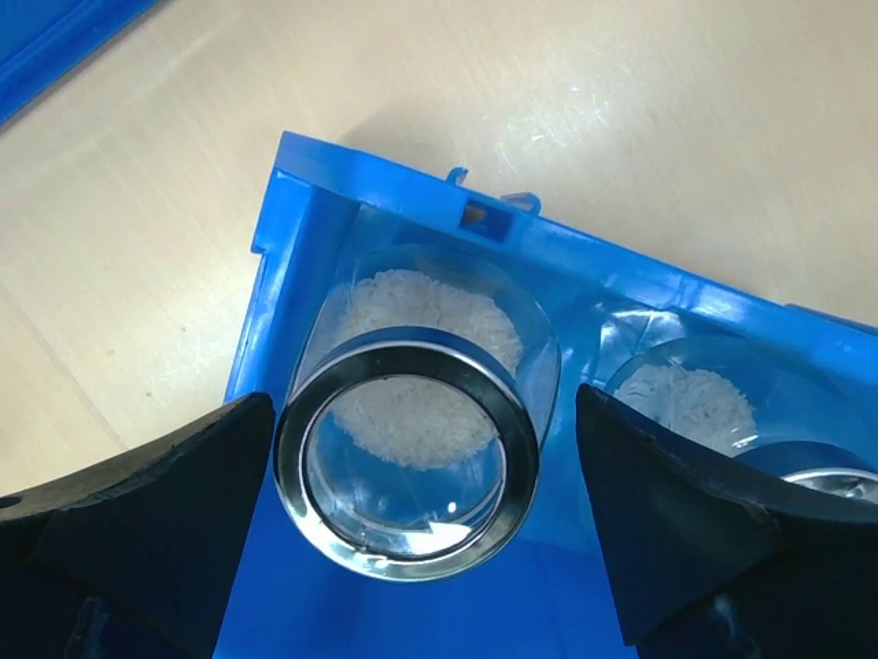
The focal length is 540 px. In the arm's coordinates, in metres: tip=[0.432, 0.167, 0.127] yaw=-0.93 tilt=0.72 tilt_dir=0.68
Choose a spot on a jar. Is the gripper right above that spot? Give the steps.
Jar: at (413, 429)
Spot straight below the gripper: (422, 403)
Gap right in the image ≈ -0.001 m
Gap up in the image ≈ -0.005 m
Image right, in the arm's axes = (cos(yaw), sin(yaw)) = (cos(-0.93), sin(-0.93)) = (0.598, -0.802)
Image up, in the arm's axes = (-sin(yaw), cos(yaw)) = (0.802, 0.598)
Move = gap right * image right + gap up * image up = -0.001 * (0.598, -0.802) + (-0.005) * (0.802, 0.598) = (-0.005, -0.002) m
Goal = tip + move = (0.432, 0.167) + (-0.005, -0.002) = (0.427, 0.165) m
Distance to move = sqrt((-0.005)^2 + (-0.002)^2) = 0.005 m
Lined up (within 0.02 m)? 0.005 < 0.02, so yes
